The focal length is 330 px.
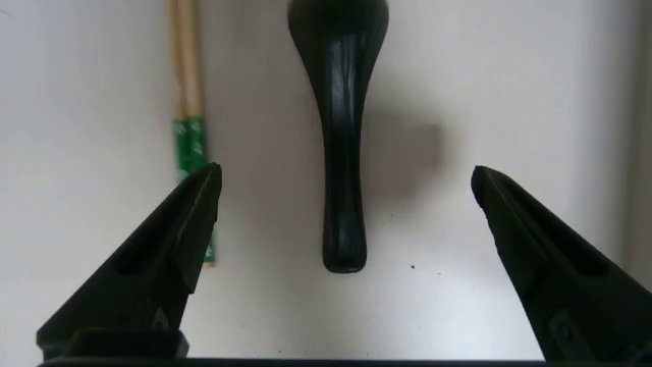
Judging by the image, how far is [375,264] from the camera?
0.184 meters

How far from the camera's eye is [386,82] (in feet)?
0.558

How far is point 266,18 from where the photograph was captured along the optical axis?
16.5 cm

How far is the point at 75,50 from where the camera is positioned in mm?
169

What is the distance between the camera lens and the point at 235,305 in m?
0.185

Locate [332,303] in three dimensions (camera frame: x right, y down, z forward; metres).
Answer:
(0.005, 0.067, 0.185)

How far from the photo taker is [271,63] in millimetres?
170

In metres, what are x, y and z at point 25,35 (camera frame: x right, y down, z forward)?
(-0.149, -0.074, 0.166)

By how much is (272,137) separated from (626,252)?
7.49 inches

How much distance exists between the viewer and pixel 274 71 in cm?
17.0

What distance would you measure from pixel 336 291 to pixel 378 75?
11.8 cm

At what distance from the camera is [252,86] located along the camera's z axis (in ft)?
0.564

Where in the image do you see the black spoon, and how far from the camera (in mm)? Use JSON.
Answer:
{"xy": [342, 121], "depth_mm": 154}

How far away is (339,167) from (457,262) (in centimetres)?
8.7

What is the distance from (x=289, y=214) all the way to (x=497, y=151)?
115 millimetres
